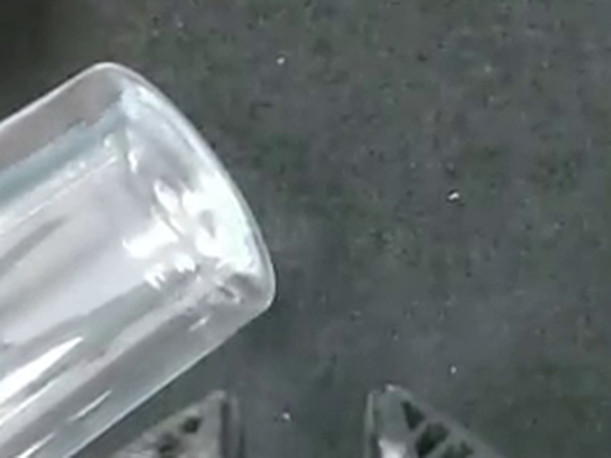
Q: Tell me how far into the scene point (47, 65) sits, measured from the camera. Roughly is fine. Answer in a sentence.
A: The camera is 7 in from point (47, 65).
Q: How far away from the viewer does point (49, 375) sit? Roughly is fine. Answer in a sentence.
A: It's roughly 6 in from the lens.
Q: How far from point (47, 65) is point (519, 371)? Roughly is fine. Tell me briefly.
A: 4 in or so.
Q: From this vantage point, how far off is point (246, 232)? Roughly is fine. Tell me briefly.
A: Approximately 6 in.
